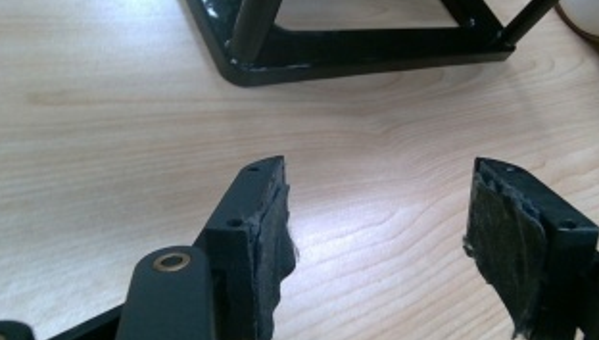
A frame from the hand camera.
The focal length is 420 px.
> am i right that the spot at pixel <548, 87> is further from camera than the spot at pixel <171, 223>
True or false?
True.
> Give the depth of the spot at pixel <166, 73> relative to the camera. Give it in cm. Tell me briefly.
The spot at pixel <166, 73> sits about 21.4 centimetres away.
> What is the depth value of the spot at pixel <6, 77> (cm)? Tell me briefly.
It's 18.3 centimetres away.
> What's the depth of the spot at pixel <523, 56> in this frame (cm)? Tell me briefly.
Around 37.1 centimetres.
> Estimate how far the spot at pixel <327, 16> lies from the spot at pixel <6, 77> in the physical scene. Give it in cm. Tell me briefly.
The distance is about 18.8 centimetres.
